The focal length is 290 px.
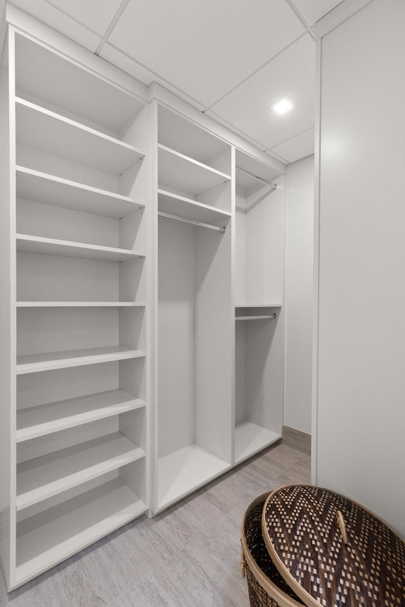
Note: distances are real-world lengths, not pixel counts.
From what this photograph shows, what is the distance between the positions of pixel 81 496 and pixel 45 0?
251 cm

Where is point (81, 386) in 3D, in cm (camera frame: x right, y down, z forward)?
(-75, 51, 181)

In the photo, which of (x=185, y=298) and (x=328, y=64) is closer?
(x=328, y=64)

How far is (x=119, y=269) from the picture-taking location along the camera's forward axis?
1.96 meters

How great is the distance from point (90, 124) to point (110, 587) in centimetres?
244

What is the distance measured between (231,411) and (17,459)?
136cm

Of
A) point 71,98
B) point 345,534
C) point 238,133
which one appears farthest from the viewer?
point 238,133

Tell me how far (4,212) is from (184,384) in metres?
1.72

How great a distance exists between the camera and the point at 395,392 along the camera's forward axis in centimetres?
112

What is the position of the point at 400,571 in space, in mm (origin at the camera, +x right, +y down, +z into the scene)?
(595, 804, 879)

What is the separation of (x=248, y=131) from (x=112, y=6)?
112 cm

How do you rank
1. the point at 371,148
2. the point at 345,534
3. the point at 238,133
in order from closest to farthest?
1. the point at 345,534
2. the point at 371,148
3. the point at 238,133

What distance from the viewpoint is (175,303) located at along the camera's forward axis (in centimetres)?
235

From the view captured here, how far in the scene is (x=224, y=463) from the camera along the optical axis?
2.20m

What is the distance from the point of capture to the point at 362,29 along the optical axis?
3.96 ft

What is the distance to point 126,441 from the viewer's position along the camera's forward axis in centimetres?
187

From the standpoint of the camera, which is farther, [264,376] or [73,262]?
[264,376]

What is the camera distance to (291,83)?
165cm

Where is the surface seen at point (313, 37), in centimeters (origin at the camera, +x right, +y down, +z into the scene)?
(52, -125, 138)

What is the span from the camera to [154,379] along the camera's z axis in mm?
1711

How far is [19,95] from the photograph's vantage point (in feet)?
5.11

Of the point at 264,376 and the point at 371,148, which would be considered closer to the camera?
the point at 371,148

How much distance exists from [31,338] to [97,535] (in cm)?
109
